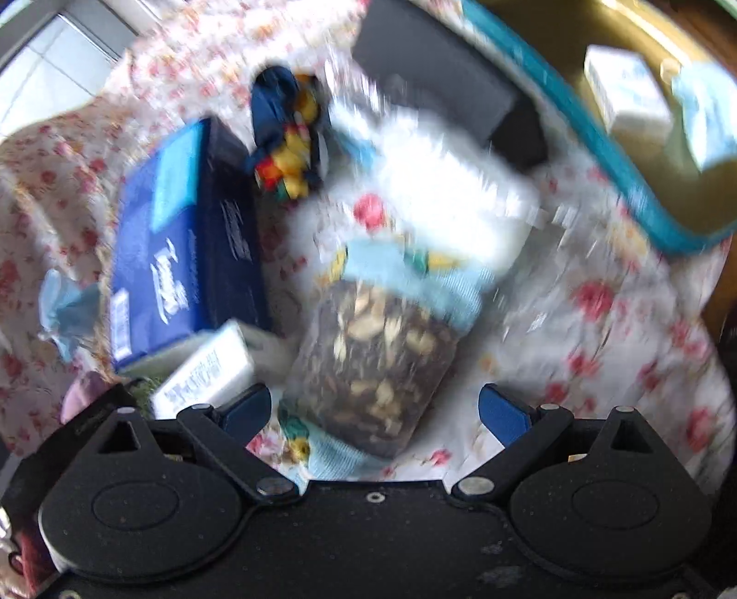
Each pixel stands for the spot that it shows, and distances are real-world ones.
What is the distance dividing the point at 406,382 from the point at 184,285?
4.36 inches

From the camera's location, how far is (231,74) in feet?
0.898

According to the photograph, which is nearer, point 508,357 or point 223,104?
point 508,357

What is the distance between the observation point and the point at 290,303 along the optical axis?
190 mm

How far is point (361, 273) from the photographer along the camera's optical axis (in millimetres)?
148

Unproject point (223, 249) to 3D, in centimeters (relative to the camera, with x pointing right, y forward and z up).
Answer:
(-8.1, 16.6, 2.9)

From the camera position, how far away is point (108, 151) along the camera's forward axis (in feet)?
0.970

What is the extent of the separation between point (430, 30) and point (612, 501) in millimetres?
206

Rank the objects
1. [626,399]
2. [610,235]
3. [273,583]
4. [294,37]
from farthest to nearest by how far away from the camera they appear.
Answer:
1. [294,37]
2. [610,235]
3. [626,399]
4. [273,583]

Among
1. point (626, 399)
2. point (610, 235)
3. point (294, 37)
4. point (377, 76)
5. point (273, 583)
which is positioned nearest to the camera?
point (273, 583)

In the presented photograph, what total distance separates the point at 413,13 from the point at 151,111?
1.202ft

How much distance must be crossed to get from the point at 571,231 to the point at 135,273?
0.240 metres

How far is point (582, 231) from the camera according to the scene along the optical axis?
0.155 meters

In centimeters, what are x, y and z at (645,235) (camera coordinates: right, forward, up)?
(15.5, 15.2, 4.0)

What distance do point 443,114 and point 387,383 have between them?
0.397 ft

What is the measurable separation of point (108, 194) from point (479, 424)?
0.417 meters

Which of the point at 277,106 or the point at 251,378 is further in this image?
the point at 277,106

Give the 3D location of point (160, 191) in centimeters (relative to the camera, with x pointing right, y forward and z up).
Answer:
(-13.1, 16.9, 6.8)

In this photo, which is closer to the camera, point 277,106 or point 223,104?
point 277,106

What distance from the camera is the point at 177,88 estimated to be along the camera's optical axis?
31.2 centimetres

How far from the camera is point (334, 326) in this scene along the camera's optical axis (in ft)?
0.484

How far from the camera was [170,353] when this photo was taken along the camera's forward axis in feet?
0.490

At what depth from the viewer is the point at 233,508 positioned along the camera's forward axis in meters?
0.047
